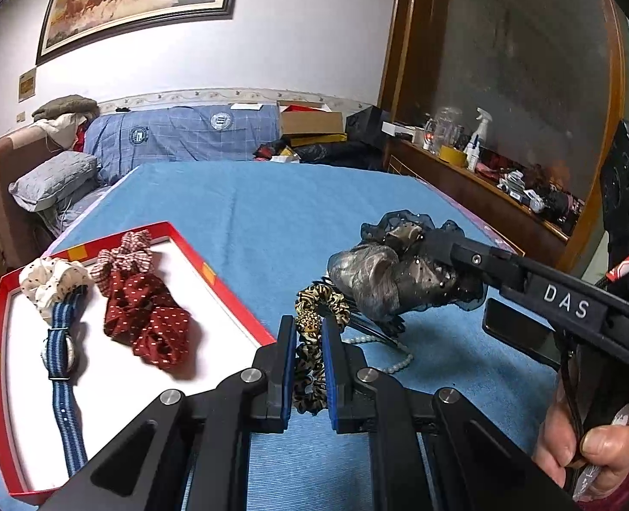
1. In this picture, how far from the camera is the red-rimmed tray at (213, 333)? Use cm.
Somewhere near 21.9 centimeters.
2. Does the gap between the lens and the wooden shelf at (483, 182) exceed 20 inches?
Yes
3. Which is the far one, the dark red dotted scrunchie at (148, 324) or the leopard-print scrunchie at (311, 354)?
The dark red dotted scrunchie is deeper.
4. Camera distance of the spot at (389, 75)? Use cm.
That's 138.3 centimeters.
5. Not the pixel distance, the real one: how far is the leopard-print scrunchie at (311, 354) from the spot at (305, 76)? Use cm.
I get 199.6 centimeters.
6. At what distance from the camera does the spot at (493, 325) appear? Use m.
It's about 0.272 meters away.
